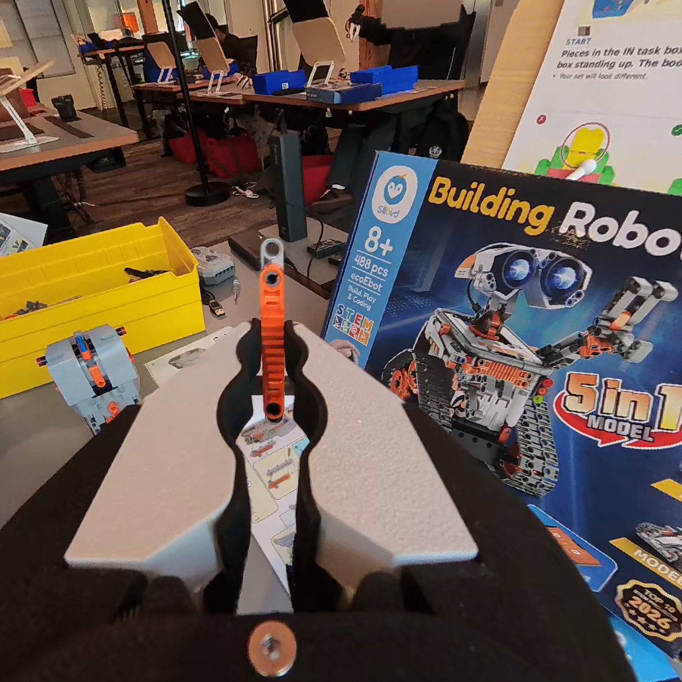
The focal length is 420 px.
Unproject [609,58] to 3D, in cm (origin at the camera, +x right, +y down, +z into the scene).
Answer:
(17.5, -19.1, 32.2)

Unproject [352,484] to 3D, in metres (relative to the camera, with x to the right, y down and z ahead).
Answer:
(0.001, 0.026, 0.076)

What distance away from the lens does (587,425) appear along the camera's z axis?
10.62 inches

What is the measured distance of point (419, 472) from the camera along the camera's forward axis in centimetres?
8.0

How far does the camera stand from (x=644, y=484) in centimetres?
25.3

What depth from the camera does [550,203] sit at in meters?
0.280

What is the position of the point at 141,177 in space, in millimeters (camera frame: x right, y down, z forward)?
(-2069, -1669, 4038)

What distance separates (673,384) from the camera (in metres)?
0.244

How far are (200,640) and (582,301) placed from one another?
10.91 inches

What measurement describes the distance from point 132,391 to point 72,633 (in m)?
0.372

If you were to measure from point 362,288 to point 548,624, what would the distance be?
33.5 centimetres

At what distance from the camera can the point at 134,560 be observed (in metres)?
0.058

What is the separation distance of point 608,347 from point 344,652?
260mm

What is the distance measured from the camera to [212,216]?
3043 mm

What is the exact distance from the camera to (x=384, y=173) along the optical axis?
1.185 ft

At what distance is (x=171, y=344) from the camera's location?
0.527 meters
